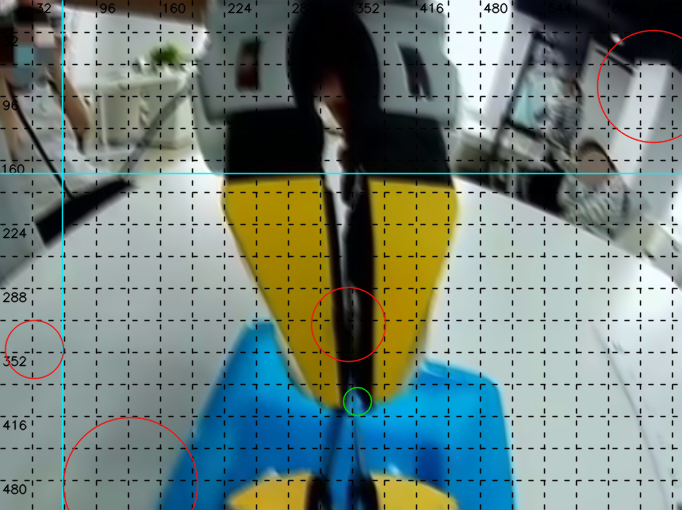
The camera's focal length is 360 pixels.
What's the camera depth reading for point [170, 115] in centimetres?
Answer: 292.0 centimetres
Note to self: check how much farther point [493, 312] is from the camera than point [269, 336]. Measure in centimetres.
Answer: 14.9 centimetres
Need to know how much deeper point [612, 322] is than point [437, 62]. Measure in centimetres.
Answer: 25.2 centimetres
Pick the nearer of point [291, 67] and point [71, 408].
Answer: point [291, 67]
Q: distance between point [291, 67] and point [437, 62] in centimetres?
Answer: 4.4 centimetres
